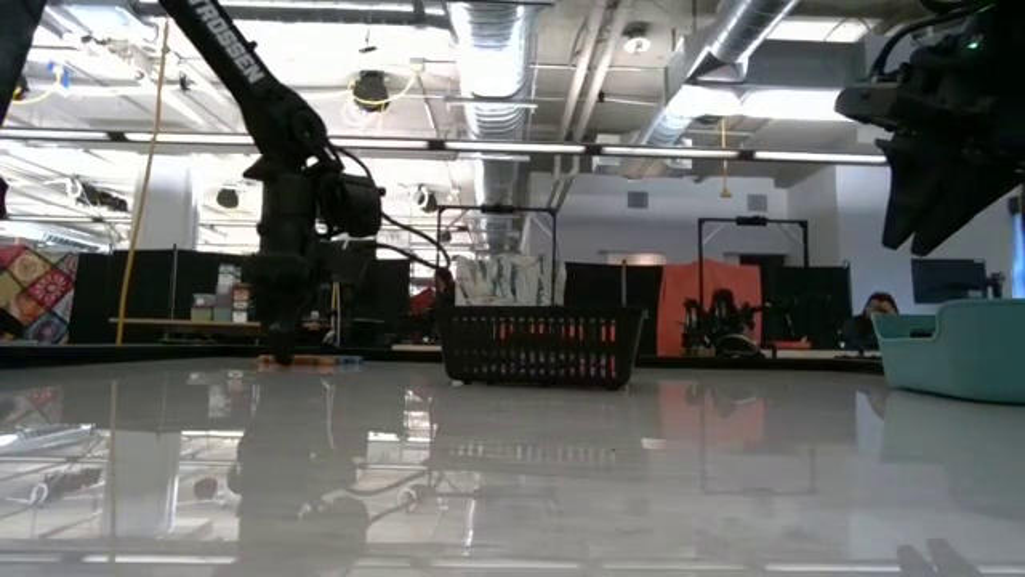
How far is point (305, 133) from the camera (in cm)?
56.4
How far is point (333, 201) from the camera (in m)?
0.601
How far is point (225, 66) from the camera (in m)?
0.534
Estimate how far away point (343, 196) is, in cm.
60.6
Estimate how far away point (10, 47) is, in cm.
40.9
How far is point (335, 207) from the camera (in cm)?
59.7
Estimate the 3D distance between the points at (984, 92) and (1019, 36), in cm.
3.4
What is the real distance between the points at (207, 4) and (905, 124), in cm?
60.6
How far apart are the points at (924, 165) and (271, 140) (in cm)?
58.9
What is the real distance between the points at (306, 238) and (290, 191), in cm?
5.2
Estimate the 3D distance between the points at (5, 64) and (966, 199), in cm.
72.8
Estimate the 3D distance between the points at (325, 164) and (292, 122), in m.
0.053
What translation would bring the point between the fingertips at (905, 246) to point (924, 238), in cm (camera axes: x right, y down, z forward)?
1.3, -0.6, -0.1
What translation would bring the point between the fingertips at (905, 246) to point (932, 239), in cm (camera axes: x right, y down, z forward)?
1.5, -0.4, -0.7
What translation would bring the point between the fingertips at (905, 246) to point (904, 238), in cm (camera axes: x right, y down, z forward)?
-1.2, -0.5, -1.4
